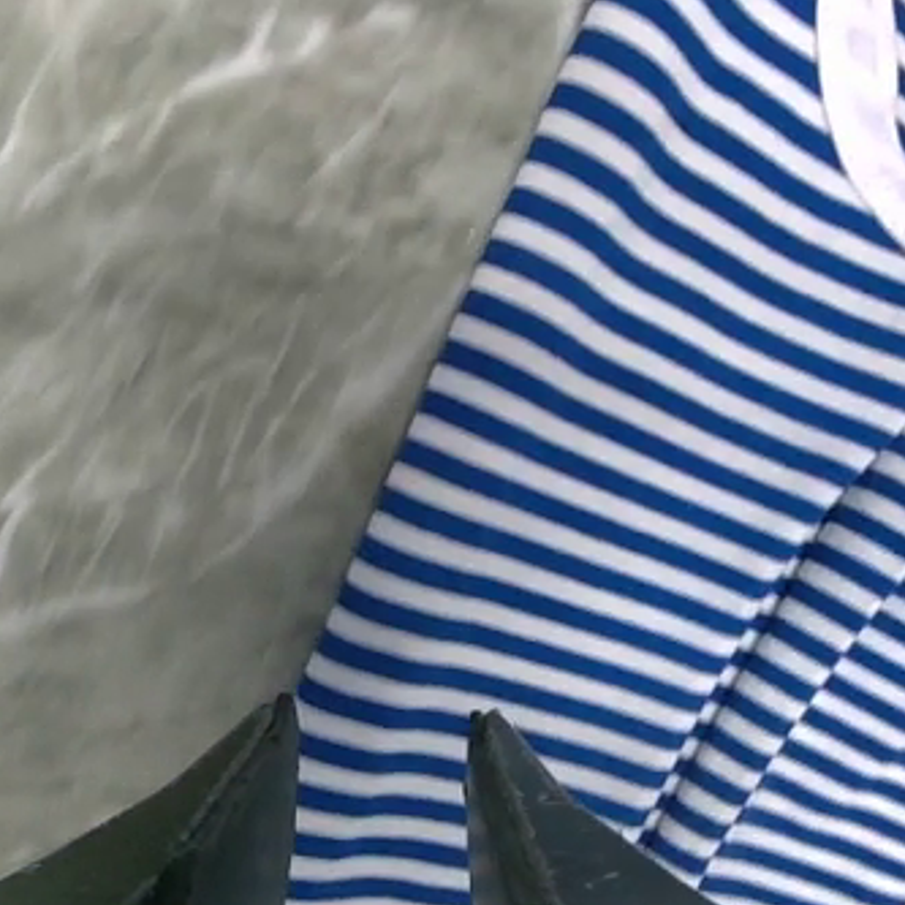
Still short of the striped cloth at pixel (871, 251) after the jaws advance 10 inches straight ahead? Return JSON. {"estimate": false}
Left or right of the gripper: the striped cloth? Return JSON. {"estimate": "right"}
